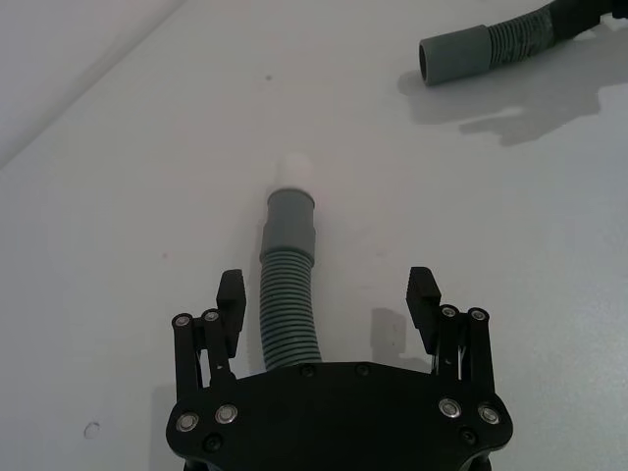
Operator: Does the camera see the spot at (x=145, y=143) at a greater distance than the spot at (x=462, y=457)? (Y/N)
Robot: Y
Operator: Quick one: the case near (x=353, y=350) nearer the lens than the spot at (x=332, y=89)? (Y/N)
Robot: This photo doesn't show any case.
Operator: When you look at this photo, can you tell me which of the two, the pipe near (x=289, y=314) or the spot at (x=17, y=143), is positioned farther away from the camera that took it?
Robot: the spot at (x=17, y=143)
